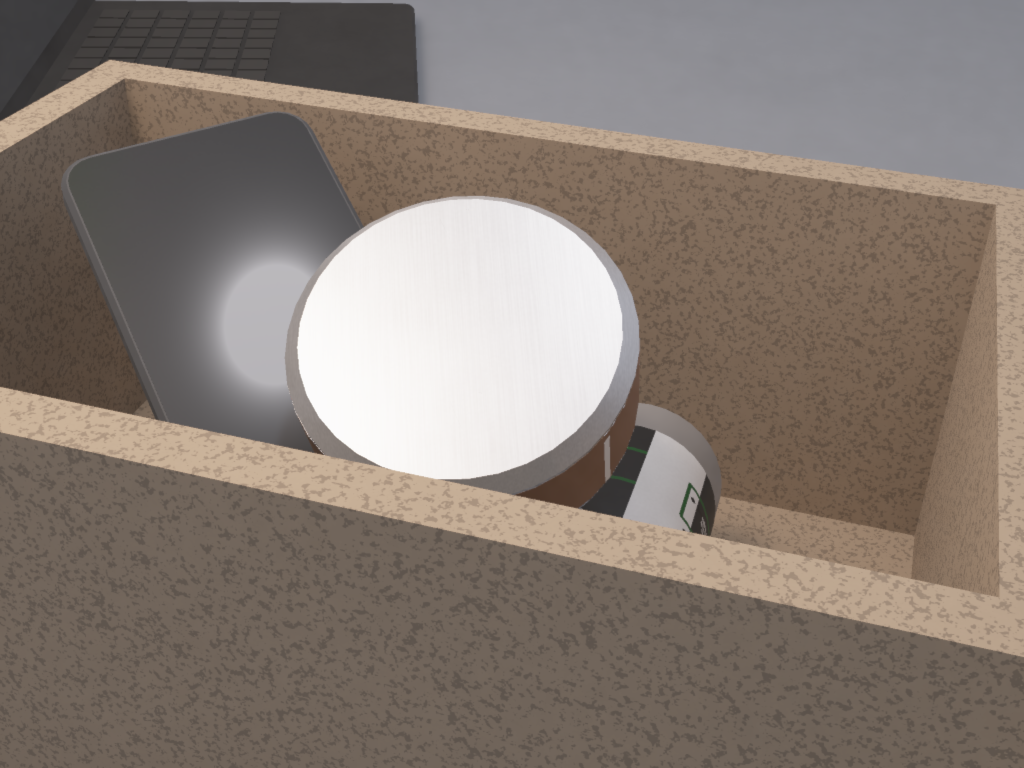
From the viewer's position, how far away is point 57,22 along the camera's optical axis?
30.95 inches

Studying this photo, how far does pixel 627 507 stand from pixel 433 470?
0.223ft

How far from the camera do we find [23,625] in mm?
289

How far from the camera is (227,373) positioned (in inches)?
13.61

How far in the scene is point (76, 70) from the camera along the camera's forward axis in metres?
0.747

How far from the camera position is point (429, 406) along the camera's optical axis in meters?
0.304

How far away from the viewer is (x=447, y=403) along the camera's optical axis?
0.304 m

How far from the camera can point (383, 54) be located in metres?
0.790

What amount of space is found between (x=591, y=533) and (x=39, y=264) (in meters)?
0.238

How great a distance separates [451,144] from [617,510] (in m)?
0.134

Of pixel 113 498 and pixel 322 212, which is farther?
pixel 322 212

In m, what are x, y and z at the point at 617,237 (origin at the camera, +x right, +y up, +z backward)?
(0.032, 0.045, -0.408)

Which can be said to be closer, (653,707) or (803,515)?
(653,707)

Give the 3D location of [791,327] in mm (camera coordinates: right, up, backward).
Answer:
(85, 17, -406)

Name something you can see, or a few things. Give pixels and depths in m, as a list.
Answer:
- can [470,350]: 0.311 m

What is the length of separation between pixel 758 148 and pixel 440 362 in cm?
44.9

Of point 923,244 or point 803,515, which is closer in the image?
point 923,244

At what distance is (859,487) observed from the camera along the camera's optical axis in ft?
1.402
